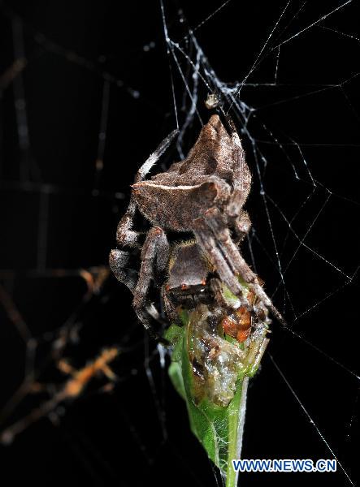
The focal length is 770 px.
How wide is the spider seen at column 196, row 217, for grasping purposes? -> about 1.4 centimetres
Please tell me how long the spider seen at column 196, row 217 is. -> about 2.7 centimetres
